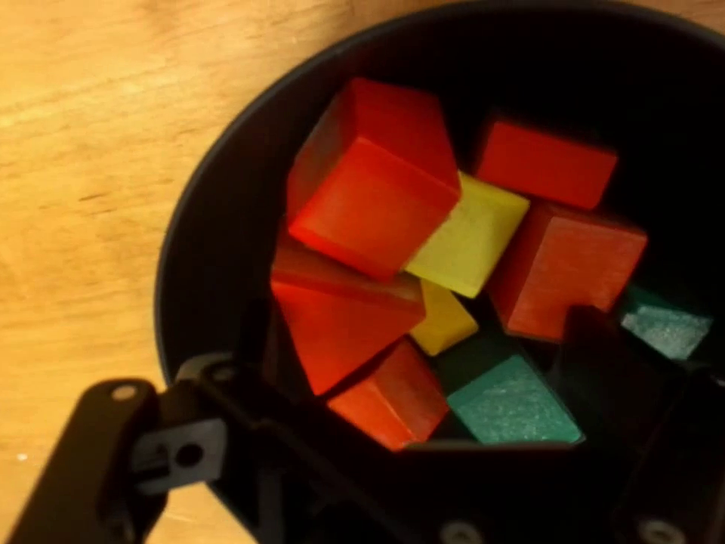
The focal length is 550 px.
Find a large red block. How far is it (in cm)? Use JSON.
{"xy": [373, 178], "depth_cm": 13.6}
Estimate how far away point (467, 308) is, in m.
0.194
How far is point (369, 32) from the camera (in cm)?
11.4
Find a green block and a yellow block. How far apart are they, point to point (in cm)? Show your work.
Green block: pixel (504, 403), depth ≈ 17.8 cm
Yellow block: pixel (457, 258), depth ≈ 16.0 cm
Gap in the image plane ≈ 5.0 cm
Depth gap = 17.8 - 16.0 = 1.8 cm
Distance = sqrt(gap in the image plane^2 + depth gap^2) = sqrt(5.0^2 + 1.8^2) = 5.3 cm
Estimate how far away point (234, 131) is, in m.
0.130
